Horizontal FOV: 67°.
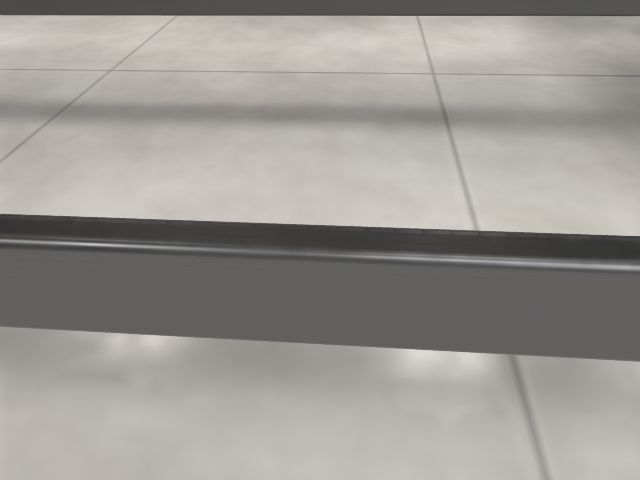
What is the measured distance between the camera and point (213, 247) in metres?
0.204

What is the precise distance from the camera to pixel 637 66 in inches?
34.25

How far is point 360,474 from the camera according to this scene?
306 mm

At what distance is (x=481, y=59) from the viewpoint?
916 mm

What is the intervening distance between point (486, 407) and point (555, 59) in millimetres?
798

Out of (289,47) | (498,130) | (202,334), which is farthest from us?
(289,47)

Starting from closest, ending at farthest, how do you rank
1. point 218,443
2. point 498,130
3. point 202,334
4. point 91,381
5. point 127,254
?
point 127,254 < point 202,334 < point 218,443 < point 91,381 < point 498,130

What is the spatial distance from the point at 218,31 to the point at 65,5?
406mm

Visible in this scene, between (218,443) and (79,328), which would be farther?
(218,443)

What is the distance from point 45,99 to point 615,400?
88.2 cm

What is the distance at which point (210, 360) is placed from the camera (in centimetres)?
37.8

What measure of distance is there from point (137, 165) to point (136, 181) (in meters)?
0.041

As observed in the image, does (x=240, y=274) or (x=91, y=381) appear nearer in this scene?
(x=240, y=274)

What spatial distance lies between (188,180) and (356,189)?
206mm

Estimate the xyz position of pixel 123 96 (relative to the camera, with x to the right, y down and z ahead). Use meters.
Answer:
(-0.329, -0.240, 0.806)

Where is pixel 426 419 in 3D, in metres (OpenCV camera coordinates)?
(0.074, 0.125, 0.335)

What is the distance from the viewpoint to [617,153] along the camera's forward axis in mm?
623

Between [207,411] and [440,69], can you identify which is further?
[440,69]

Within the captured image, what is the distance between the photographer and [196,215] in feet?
1.748

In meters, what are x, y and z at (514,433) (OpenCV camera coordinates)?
(0.132, 0.131, 0.326)

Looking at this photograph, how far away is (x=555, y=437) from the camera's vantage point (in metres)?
0.323

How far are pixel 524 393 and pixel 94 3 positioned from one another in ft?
2.579

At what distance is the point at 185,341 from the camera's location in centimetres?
39.4
